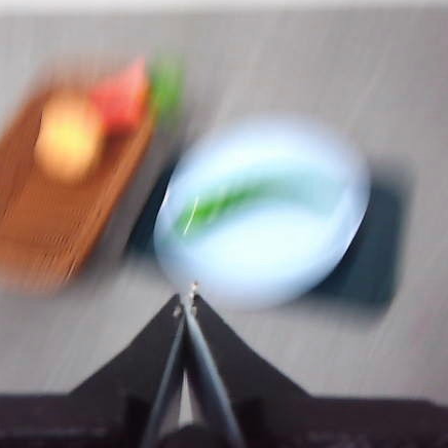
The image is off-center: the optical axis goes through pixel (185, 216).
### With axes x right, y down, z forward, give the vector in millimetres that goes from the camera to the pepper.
[46, -13, 484]

